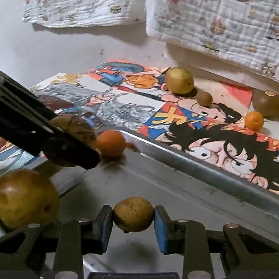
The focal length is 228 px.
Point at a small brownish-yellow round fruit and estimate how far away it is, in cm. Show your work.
Position in the image: (134, 215)
Edges: (133, 196), (133, 232)
Apparent size = 232 - 196 = 36 px
Actual size ≈ 2.2 cm
Distance from the camera = focal length * actual size / apparent size = 228 * 2.2 / 36 = 13.9 cm
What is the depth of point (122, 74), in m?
0.487
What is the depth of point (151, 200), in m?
0.215
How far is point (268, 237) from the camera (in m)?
0.174
